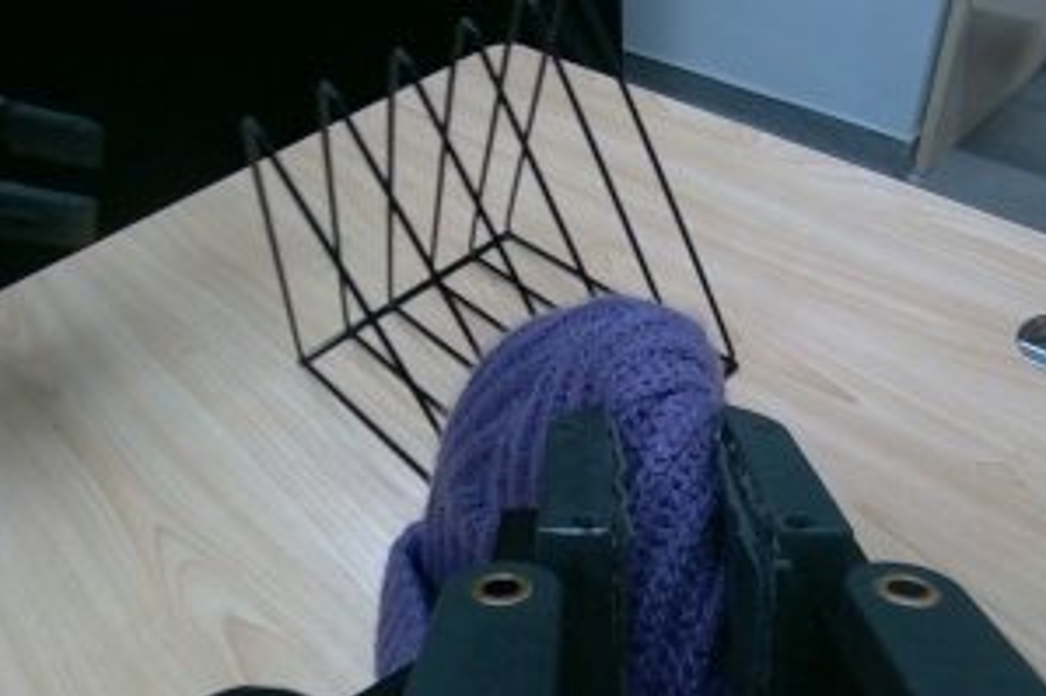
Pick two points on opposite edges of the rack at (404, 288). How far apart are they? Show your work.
Actual span ≈ 27.0 cm
Edge pixels: (289, 316), (664, 170)
Span in the image = √((664 - 289)² + (316 - 170)²) = 402 px
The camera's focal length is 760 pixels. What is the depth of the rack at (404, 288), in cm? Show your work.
Depth = focal length × actual span / span in the image = 760 × 27.0 / 402 = 51.0 cm
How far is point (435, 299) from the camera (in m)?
0.465
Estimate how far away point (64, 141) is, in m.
0.406
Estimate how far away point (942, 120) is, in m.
1.436
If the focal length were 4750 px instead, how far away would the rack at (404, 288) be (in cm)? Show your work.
Depth = focal length × actual span / span in the image = 4750 × 27.0 / 402 = 319.0 cm
